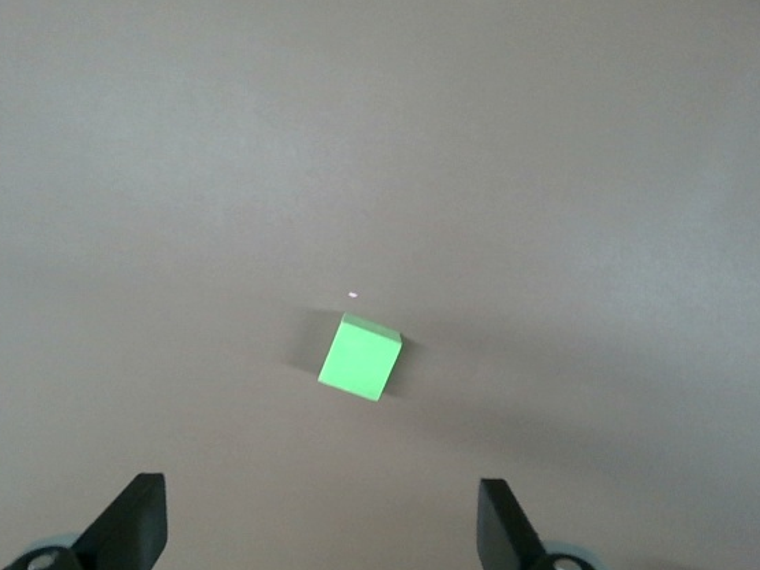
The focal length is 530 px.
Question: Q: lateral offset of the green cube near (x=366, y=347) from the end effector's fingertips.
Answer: right by 19 millimetres

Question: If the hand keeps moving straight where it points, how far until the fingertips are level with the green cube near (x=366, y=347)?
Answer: 328 millimetres

